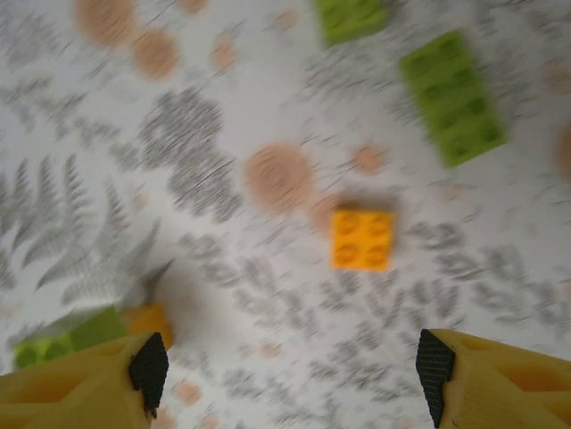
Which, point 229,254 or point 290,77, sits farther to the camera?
point 229,254

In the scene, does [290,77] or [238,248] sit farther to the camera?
[238,248]

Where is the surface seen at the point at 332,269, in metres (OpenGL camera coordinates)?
(0.027, -0.033, -0.212)

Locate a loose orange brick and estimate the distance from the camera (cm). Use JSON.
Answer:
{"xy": [361, 239], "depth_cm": 18.6}

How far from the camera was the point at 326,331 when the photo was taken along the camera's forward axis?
0.22 metres

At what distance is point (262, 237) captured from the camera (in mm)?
216

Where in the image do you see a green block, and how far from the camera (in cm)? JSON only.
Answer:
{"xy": [85, 332], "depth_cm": 17.0}

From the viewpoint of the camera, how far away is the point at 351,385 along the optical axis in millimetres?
222

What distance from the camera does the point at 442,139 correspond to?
0.594 ft

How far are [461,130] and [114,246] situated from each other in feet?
0.73

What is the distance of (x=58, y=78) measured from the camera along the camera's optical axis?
22.2 centimetres

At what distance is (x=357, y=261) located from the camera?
18.8cm

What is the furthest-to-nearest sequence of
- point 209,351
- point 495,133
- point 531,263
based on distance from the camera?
point 209,351, point 531,263, point 495,133

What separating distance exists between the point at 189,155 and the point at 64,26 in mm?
113

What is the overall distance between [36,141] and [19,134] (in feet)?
0.04

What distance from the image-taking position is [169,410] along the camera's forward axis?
0.25 meters

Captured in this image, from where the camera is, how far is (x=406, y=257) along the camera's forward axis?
0.668ft

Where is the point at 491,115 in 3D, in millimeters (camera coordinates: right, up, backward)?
(102, 49, -173)

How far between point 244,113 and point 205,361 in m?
0.17
